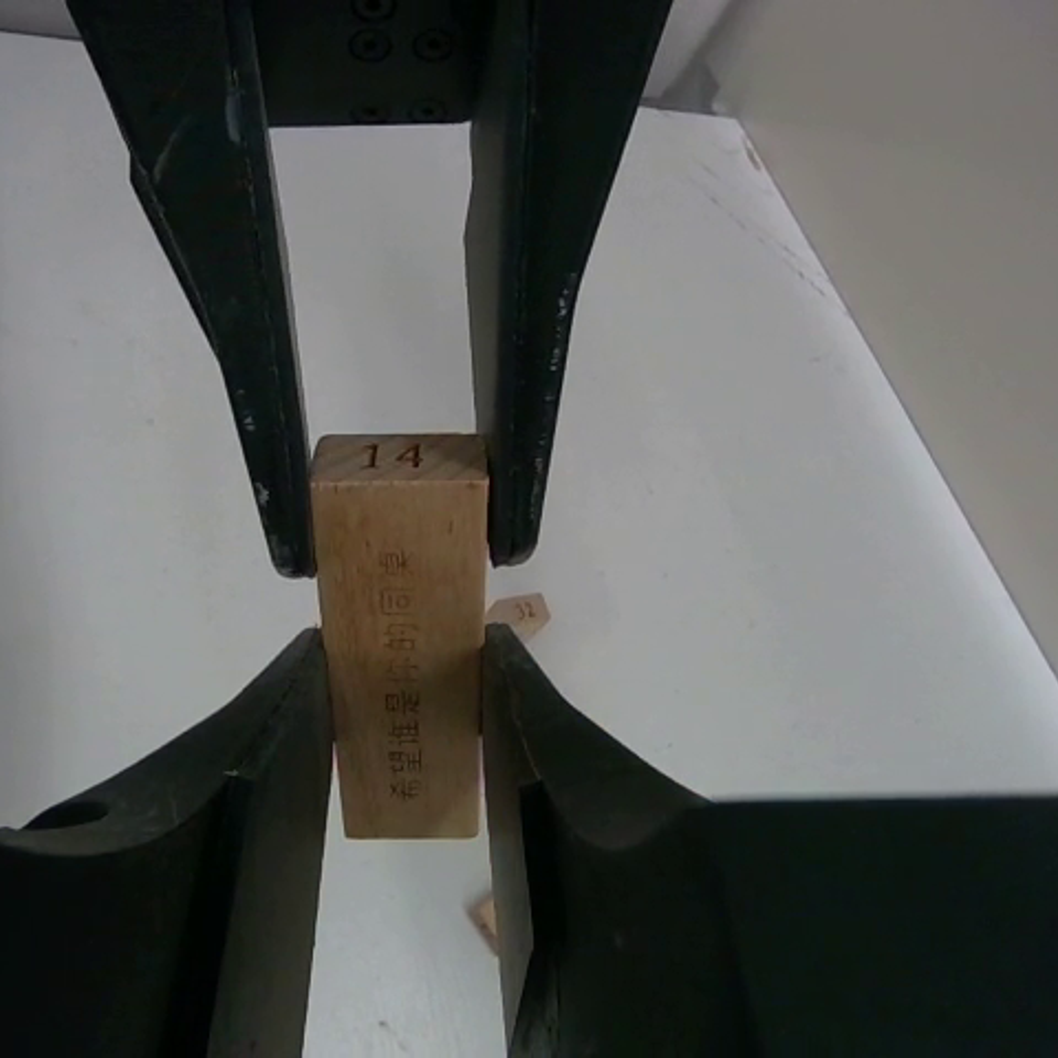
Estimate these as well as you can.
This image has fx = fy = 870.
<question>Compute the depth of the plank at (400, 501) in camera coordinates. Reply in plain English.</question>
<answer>The plank at (400, 501) lies at roughly 4.8 inches from the camera.</answer>
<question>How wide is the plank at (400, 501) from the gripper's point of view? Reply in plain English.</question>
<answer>In reality, the plank at (400, 501) is 1.0 inches wide.</answer>
